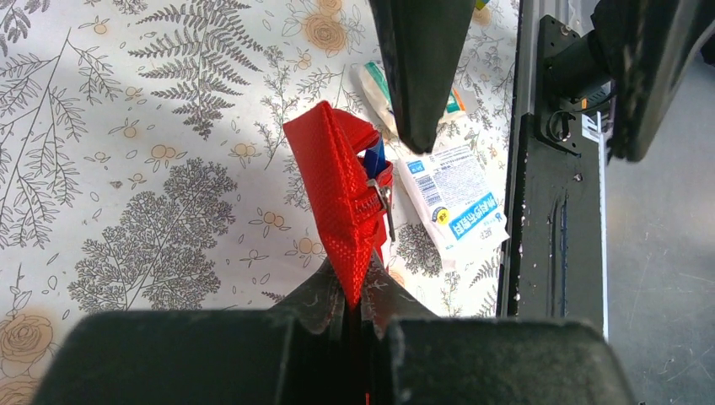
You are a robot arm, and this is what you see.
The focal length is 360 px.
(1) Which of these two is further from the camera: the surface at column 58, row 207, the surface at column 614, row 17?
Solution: the surface at column 614, row 17
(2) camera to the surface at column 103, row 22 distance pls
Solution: 28.1 cm
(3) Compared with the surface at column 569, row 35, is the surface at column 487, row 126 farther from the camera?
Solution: no
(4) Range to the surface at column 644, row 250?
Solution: 45.6 cm
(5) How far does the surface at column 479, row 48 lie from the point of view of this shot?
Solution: 44.1 cm
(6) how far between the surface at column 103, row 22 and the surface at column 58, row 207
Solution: 15.1 cm
